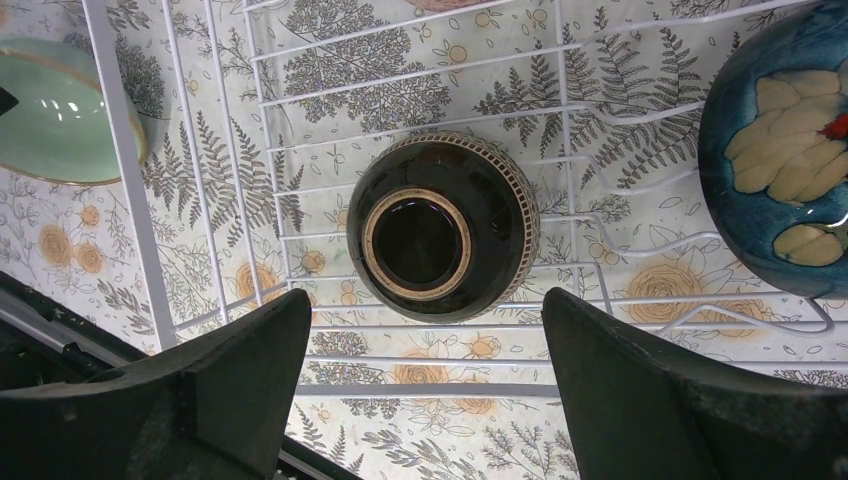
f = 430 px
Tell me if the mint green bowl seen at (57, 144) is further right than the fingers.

no

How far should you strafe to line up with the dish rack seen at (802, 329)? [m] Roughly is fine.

right: 0.22 m

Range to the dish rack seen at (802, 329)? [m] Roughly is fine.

0.25 m

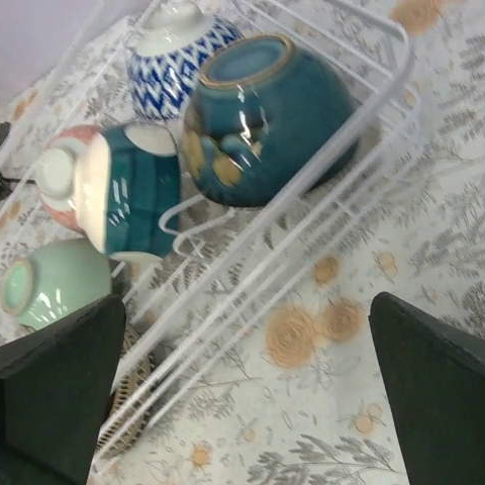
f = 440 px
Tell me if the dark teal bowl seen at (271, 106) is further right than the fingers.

yes

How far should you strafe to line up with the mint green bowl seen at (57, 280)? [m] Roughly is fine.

left: 0.17 m

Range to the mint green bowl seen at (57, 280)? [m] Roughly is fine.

0.39 m

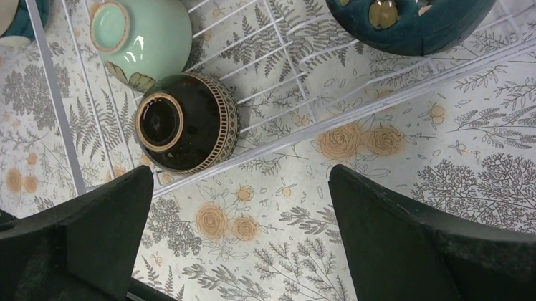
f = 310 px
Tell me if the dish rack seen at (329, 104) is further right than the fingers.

yes

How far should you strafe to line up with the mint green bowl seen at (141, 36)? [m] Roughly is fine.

left: 0.10 m

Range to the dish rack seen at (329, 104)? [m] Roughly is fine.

0.31 m

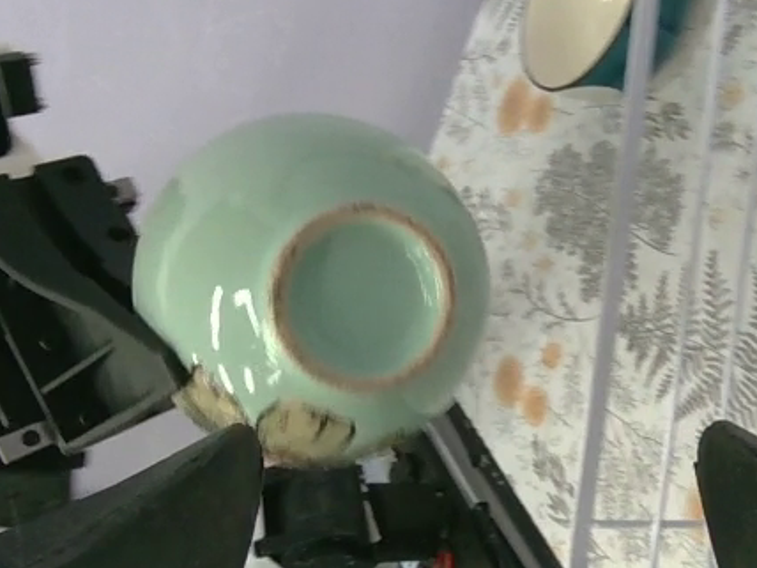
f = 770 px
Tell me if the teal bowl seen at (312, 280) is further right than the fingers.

no

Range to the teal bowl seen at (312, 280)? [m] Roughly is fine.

0.20 m

